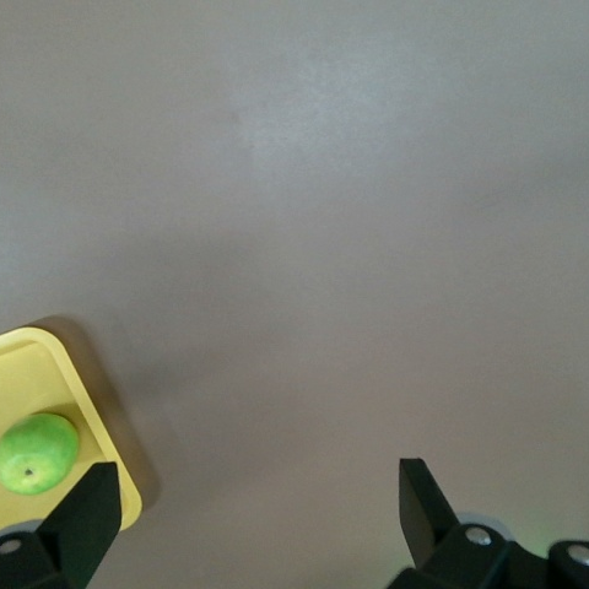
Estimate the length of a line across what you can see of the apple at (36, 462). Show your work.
Physical size: about 8.1 cm
Edges: (36, 414), (36, 493)
Apparent size = 493 - 414 = 79 px
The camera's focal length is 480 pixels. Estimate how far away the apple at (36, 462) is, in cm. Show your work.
Distance = focal length * physical size / apparent size = 480 * 8.1 / 79 = 49.2 cm
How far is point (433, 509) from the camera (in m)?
0.117
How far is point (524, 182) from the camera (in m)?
0.546
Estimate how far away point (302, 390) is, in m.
0.573
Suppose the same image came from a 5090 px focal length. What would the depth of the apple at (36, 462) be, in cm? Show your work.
Distance = focal length * physical size / apparent size = 5090 * 8.1 / 79 = 521.9 cm
